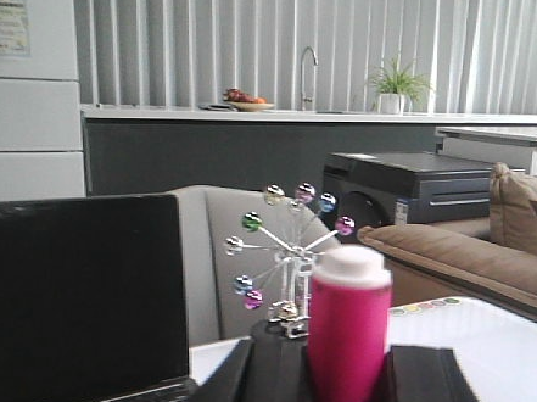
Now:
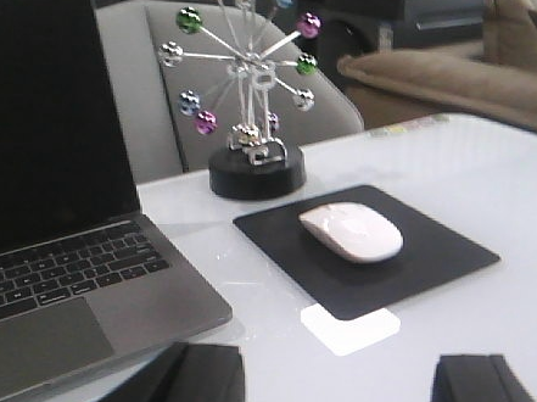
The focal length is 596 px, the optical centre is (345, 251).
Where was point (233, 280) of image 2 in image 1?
out of view
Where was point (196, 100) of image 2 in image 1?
[249, 283]
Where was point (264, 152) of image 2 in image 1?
[299, 327]
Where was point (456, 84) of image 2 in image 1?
[465, 260]
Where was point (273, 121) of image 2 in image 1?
[309, 300]
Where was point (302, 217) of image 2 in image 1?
hidden
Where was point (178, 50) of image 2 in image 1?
[239, 242]
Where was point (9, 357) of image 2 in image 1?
out of view
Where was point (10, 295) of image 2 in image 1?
out of view
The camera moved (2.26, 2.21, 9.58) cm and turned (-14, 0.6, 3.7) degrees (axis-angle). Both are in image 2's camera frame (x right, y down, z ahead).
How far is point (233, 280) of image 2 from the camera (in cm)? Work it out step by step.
Same point in image 1: out of view, so can't triangulate
Depth ≈ 48.7 cm
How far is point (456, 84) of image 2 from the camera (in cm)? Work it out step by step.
Same point in image 1: (465, 260)
Lens distortion: small
Without the rotation = (465, 260) rotated by (14, -0.6, -3.7) degrees = (457, 104)
Disparity in y = 104 - 84 = 20 px
Pixels from centre = 104 - 251 = -147 px
Depth = (focal length * move down - pixels from centre * move ahead) / disparity = (596 * 2.21 - (-147) * 9.58) / 20 = (1317.16 - (-1408.26)) / 20 = 2725.42 / 20 = 136.3 cm
